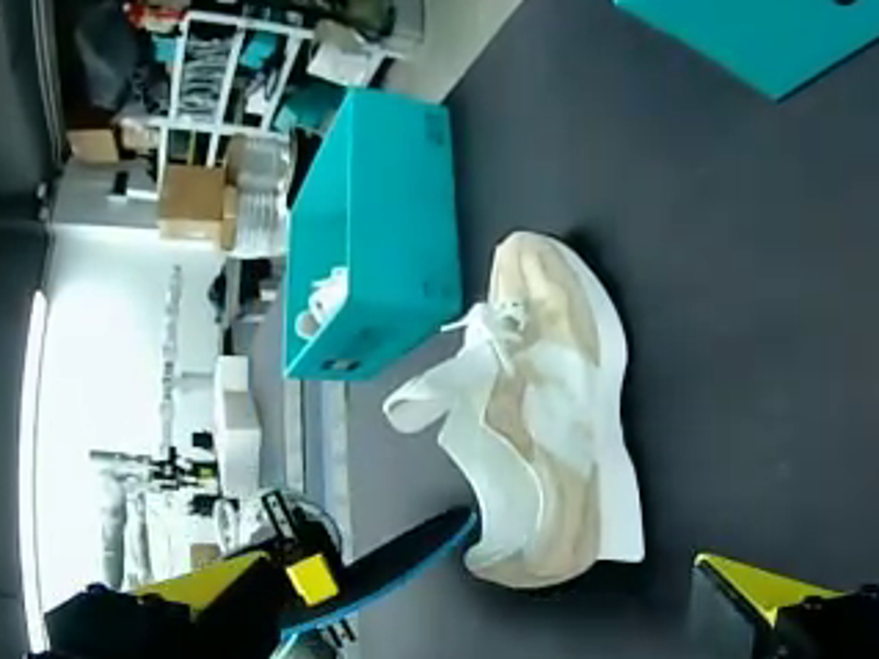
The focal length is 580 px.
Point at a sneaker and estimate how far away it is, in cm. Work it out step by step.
Location: (522, 403)
Edge pixels: (390, 421), (618, 402)
Size in pixels = √((618 - 390)² + (421 - 402)²) = 229 px
Actual size ≈ 16.5 cm
Depth = focal length · actual size / size in pixels = 580 · 16.5 / 229 = 41.8 cm
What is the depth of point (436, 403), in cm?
39.8
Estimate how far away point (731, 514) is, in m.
0.333
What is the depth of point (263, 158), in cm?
290.0
